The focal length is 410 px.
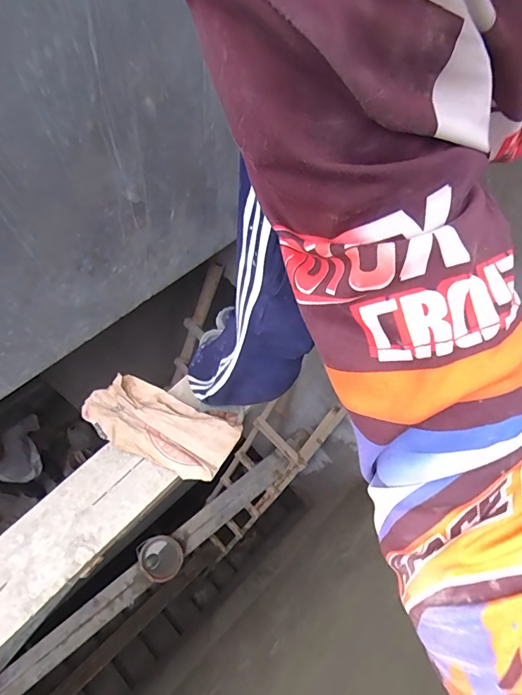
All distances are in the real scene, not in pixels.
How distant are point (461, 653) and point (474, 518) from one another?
0.051m

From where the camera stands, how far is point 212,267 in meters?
2.512

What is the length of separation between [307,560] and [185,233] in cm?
165.3

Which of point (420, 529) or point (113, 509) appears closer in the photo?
point (420, 529)

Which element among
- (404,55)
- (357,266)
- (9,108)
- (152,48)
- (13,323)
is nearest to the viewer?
(404,55)

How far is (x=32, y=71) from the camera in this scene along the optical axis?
667mm

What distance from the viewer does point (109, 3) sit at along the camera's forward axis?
0.678 metres

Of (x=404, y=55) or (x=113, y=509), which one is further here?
(x=113, y=509)

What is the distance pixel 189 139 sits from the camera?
1005 mm

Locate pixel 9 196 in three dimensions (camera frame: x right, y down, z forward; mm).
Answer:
(-474, -285, 781)

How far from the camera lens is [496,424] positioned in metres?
0.165

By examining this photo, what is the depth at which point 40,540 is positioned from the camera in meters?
1.008

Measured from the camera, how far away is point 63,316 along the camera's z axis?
1123 millimetres

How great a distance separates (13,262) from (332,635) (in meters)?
1.189

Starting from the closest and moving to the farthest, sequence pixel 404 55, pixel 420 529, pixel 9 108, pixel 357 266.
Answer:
pixel 404 55
pixel 357 266
pixel 420 529
pixel 9 108

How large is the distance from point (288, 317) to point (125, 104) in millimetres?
573

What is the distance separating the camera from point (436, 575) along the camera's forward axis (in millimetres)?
171

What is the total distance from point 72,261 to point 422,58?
1001mm

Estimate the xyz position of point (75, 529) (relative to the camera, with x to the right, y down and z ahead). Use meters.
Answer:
(-0.458, 0.451, 1.024)

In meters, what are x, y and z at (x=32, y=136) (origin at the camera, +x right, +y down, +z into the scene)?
(-0.408, -0.376, 0.738)

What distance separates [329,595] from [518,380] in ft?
4.765

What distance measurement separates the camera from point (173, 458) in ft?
3.615

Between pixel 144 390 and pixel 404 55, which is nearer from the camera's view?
pixel 404 55
